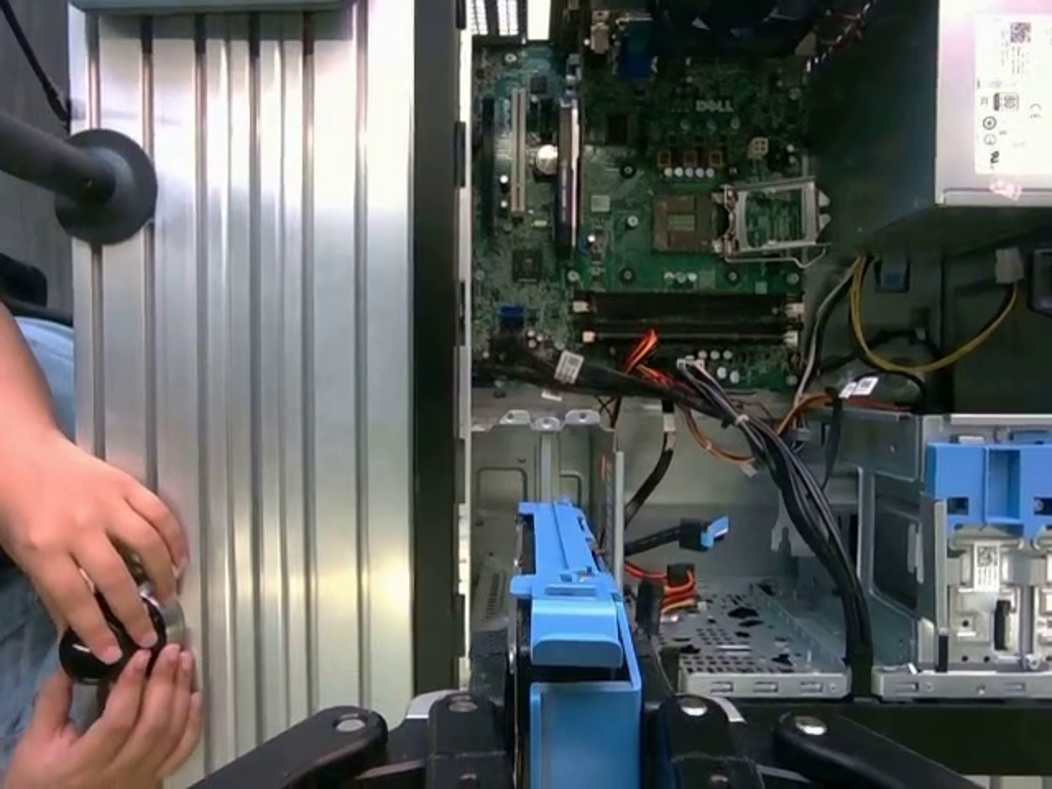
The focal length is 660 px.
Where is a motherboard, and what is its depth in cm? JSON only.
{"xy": [648, 198], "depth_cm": 46.2}
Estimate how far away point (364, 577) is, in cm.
49.0
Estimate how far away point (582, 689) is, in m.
0.12
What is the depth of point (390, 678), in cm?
48.7
